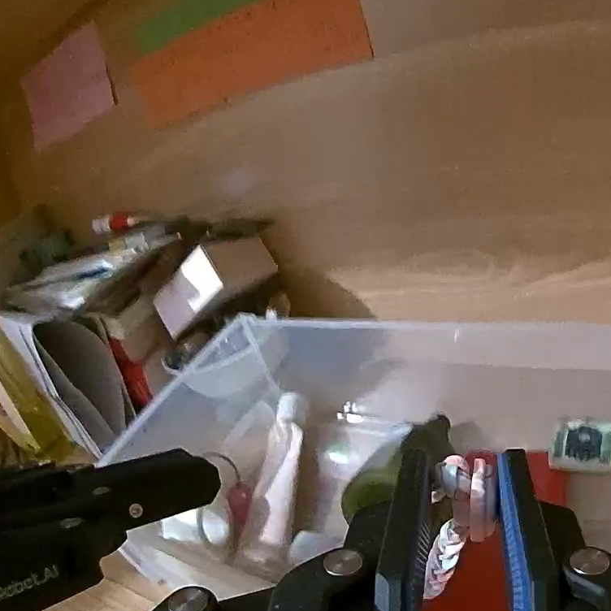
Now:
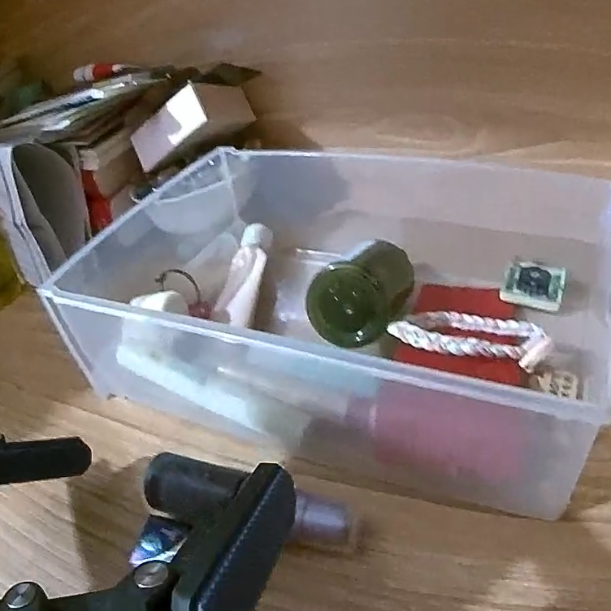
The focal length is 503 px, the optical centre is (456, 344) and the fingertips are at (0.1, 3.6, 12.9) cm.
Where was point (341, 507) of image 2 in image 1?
out of view
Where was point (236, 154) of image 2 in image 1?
[258, 324]
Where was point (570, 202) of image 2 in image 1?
out of view
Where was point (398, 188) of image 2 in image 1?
[435, 342]
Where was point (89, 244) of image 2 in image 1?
[131, 425]
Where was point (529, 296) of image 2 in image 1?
[580, 461]
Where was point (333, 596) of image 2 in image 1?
out of view
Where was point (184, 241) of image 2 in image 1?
[222, 404]
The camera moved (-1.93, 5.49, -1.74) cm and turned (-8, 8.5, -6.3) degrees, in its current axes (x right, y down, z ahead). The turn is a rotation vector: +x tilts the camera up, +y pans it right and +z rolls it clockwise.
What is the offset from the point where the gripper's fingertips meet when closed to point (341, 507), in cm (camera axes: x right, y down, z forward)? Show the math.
Same point in image 1: out of view, so can't triangulate
Depth by eye ≈ 17.5 cm
Right of the camera ≈ -4.2 cm
Down from the camera ≈ 6.0 cm
Offset = (right, down, depth) - fingertips = (-4.2, 6.0, 17.5) - (0.1, 3.6, 12.9) = (-4.3, 2.4, 4.6) cm
Would the fingertips close on that exact spot? no
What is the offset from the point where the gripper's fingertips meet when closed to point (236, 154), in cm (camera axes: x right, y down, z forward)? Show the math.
Same point in image 1: (258, 324)
Lens distortion: too large to triangulate
Depth by eye ≈ 28.8 cm
Right of the camera ≈ -14.2 cm
Down from the camera ≈ -12.3 cm
Offset = (right, down, depth) - fingertips = (-14.2, -12.3, 28.8) - (0.1, 3.6, 12.9) = (-14.3, -15.9, 15.9) cm
Would the fingertips close on that exact spot? no
